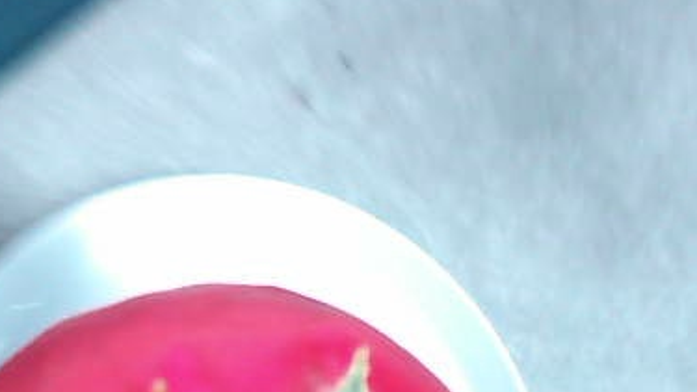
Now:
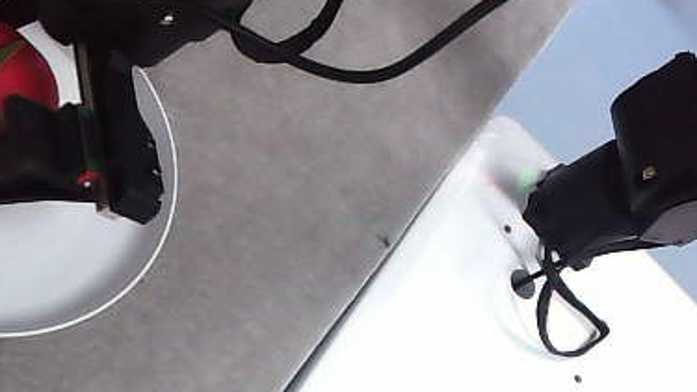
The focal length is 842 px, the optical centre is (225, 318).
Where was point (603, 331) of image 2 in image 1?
out of view
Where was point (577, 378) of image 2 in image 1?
out of view
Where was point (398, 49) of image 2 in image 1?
out of view
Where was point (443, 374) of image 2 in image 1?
out of view
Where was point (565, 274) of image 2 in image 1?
out of view
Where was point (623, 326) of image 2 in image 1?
out of view
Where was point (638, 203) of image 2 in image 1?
out of view
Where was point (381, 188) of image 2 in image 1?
out of view
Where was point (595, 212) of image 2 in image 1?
out of view
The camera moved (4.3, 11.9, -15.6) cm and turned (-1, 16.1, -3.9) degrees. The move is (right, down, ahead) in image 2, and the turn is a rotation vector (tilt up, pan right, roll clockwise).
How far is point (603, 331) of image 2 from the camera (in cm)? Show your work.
Match in image 1: out of view, so can't triangulate
Depth ≈ 55.7 cm
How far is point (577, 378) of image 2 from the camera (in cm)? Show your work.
Match in image 1: out of view, so can't triangulate
Depth ≈ 54.1 cm
